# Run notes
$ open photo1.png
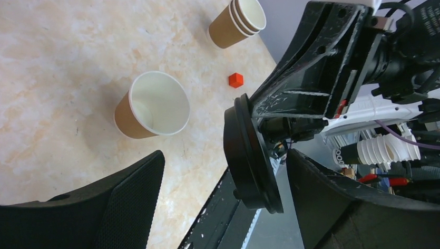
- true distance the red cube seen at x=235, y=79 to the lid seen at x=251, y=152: 42.6 cm
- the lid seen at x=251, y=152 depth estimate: 13.0 cm
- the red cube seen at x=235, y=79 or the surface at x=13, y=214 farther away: the red cube seen at x=235, y=79
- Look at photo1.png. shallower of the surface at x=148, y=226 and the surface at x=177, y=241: the surface at x=148, y=226
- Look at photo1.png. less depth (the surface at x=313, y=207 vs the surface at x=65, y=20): the surface at x=313, y=207
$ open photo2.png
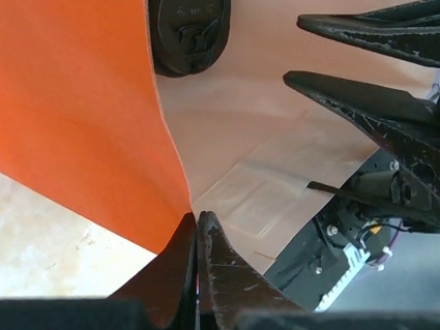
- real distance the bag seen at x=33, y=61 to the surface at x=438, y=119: 16.9 cm
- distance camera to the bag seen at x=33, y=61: 14.9 cm
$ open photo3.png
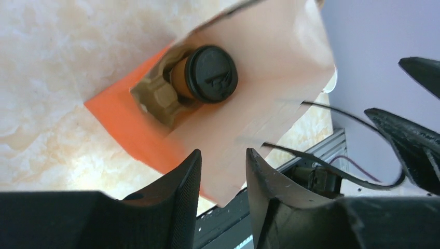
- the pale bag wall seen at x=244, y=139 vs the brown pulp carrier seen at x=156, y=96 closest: the pale bag wall
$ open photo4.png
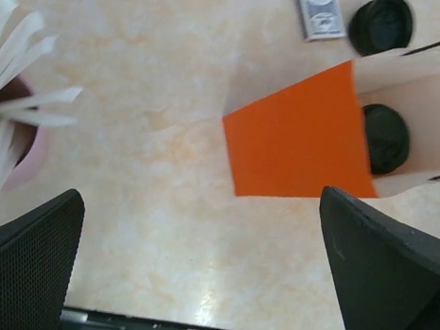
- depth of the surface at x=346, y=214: 12.5 cm
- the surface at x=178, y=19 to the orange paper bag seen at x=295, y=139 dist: 26.4 cm
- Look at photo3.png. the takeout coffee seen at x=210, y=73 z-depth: 32.9 cm
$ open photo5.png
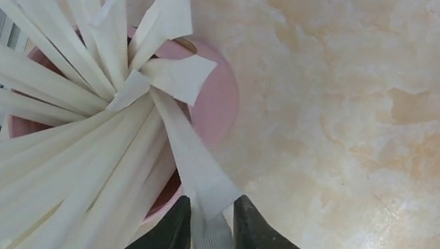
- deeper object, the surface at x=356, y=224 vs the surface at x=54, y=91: the surface at x=356, y=224
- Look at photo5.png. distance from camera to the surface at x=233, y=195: 14.4 cm
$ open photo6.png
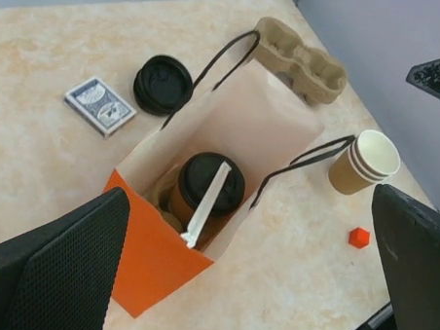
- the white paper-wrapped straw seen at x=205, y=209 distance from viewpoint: 41.1 cm
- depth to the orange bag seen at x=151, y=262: 40.0 cm
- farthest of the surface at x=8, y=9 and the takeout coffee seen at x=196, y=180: the surface at x=8, y=9
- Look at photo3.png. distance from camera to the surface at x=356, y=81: 73.3 cm
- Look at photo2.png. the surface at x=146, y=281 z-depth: 8.8 cm
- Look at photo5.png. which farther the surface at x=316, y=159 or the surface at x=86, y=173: the surface at x=316, y=159
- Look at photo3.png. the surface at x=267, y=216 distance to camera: 8.1 cm
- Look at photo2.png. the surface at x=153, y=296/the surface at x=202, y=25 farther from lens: the surface at x=202, y=25
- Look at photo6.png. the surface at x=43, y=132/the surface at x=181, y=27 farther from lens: the surface at x=181, y=27
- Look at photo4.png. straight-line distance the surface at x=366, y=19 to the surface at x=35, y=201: 53.0 cm
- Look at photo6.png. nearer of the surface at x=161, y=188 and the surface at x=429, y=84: the surface at x=429, y=84
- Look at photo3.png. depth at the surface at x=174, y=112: 38.2 cm
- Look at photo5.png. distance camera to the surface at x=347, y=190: 33.4 cm
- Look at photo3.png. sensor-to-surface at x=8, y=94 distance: 29.1 cm
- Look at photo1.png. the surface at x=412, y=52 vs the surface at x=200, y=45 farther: the surface at x=200, y=45
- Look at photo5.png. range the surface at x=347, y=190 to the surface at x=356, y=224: 3.3 cm
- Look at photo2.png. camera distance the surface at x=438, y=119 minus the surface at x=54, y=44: 6.5 cm
